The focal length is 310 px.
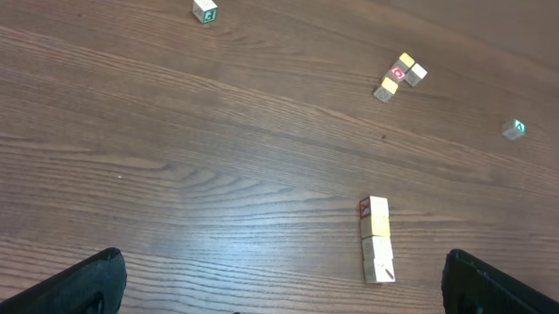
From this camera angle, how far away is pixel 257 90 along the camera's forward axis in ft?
1.700

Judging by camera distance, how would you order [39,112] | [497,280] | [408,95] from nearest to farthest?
1. [497,280]
2. [39,112]
3. [408,95]

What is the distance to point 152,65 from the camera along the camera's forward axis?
1.559ft

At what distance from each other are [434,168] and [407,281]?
22.3 centimetres

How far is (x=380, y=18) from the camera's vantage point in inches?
28.44

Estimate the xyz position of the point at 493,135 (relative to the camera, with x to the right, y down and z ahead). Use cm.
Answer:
(47.3, -4.7, 66.9)

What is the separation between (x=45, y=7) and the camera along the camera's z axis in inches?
18.06

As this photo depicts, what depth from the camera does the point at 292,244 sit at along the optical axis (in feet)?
1.399

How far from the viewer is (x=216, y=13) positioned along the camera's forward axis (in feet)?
1.848

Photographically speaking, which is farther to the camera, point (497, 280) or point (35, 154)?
point (35, 154)

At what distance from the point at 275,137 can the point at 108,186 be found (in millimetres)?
244

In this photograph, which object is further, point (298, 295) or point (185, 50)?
point (185, 50)

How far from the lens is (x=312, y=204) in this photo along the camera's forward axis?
46.2cm

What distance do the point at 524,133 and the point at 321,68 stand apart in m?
0.522

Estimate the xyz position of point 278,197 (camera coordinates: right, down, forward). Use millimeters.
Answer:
(-2, 60, 449)

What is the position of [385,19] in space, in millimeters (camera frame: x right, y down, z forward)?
(253, -329, 726)

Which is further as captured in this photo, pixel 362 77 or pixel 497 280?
pixel 362 77

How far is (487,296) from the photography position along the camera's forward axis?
0.074 meters

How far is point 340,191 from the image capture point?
0.487 meters

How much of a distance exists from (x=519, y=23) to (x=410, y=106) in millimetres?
449

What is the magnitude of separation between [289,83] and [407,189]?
0.914 ft

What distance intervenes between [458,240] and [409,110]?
26.0cm

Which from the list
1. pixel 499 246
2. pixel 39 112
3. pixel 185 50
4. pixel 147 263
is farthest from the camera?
pixel 499 246
